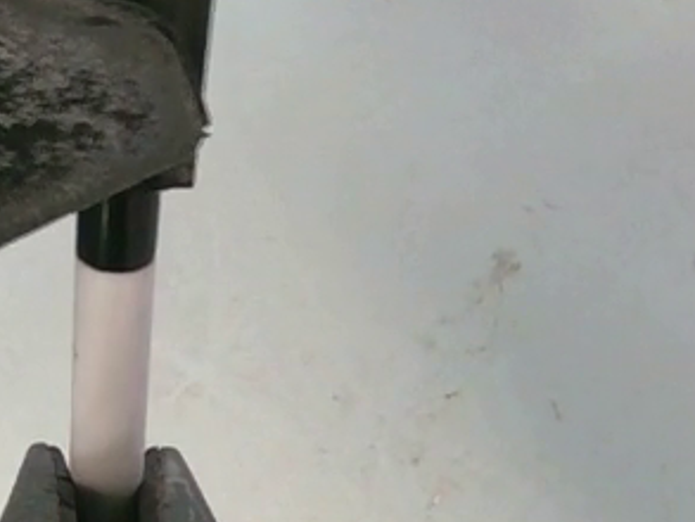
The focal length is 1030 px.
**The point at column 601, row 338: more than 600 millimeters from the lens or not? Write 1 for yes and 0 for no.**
0

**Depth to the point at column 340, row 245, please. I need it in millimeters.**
about 393 millimeters

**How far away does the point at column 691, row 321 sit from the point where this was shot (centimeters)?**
about 40.4 centimeters

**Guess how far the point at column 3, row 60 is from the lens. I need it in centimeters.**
about 8.3 centimeters

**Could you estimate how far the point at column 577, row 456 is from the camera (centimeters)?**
about 38.6 centimeters

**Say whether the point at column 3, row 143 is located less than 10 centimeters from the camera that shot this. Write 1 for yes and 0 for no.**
1

